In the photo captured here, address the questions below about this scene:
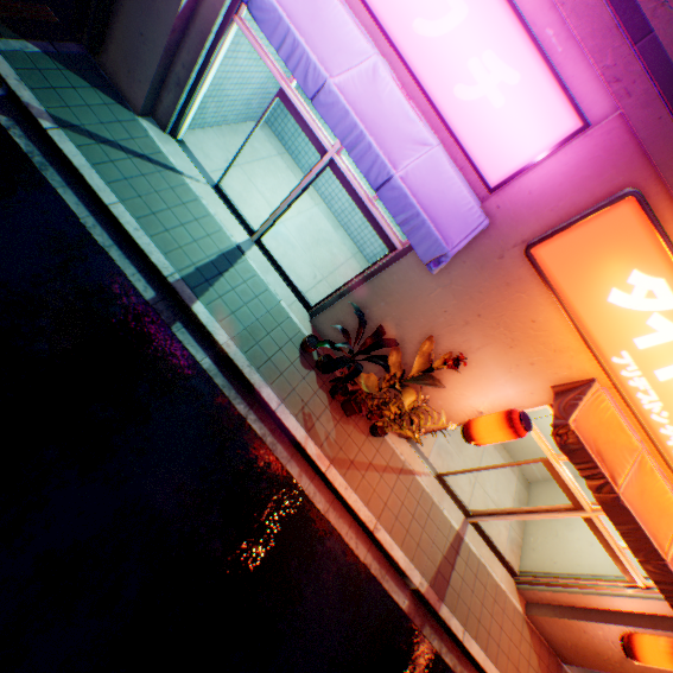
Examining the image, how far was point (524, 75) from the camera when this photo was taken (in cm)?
412

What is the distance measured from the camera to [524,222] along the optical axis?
500 cm

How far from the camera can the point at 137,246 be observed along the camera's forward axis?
5813 mm

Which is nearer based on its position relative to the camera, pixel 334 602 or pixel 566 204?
pixel 566 204

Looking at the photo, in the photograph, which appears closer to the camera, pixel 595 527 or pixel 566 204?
pixel 566 204

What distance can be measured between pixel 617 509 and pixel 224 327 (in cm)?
636

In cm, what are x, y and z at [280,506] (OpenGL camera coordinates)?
(-89, -266, -594)

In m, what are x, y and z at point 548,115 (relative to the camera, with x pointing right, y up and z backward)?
(2.28, 2.38, -4.20)

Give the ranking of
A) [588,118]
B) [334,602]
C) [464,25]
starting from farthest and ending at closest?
[334,602] > [588,118] > [464,25]

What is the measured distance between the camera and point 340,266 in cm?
902

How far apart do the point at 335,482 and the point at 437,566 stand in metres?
2.85

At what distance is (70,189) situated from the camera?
18.3 ft

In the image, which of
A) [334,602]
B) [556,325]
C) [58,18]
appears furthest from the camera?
[58,18]

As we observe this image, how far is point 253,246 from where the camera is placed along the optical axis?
291 inches

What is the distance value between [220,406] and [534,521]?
8.64 m

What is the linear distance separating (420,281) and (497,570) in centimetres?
688

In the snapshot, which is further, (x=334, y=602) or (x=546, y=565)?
(x=546, y=565)

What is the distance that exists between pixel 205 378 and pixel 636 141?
6141mm

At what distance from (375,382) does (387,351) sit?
2.21ft

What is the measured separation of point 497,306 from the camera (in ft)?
18.7

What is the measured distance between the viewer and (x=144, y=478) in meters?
4.81

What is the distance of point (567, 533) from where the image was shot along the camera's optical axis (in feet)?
29.7

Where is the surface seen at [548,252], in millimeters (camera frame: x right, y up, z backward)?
(2647, 1056, -4879)
